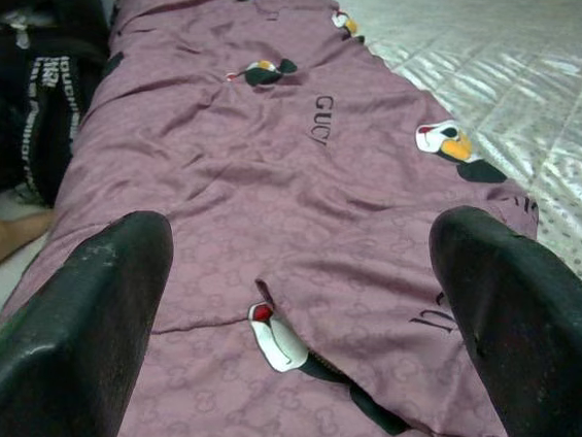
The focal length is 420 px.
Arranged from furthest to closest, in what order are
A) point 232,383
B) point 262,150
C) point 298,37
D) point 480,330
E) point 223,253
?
1. point 298,37
2. point 262,150
3. point 223,253
4. point 232,383
5. point 480,330

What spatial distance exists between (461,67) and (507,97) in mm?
127

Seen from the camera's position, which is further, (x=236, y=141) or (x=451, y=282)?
(x=236, y=141)

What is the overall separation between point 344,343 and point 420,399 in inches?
2.05

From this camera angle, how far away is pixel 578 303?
0.062 metres

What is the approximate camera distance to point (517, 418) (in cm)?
7.2

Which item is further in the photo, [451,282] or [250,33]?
[250,33]

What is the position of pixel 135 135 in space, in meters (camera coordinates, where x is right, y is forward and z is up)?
(-0.188, 0.497, 0.100)

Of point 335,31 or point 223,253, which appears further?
point 335,31

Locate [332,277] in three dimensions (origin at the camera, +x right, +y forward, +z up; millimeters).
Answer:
(28, 292, -41)

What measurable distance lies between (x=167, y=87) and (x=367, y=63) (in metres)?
0.323

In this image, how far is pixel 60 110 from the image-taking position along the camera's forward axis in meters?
0.921

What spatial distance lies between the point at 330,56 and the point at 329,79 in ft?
0.347

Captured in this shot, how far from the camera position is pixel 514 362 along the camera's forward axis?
7.2cm

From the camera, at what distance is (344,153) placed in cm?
48.9

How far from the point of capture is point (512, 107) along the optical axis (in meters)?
0.641

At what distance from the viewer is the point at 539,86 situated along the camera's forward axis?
2.303ft

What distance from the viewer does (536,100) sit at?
2.168 feet

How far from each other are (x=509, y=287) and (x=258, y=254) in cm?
29.3

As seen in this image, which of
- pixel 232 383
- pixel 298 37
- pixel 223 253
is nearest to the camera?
pixel 232 383

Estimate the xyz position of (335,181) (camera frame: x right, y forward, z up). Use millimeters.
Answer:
(46, 442, 39)

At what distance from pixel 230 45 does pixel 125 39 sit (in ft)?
0.690

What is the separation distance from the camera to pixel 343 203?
16.20 inches
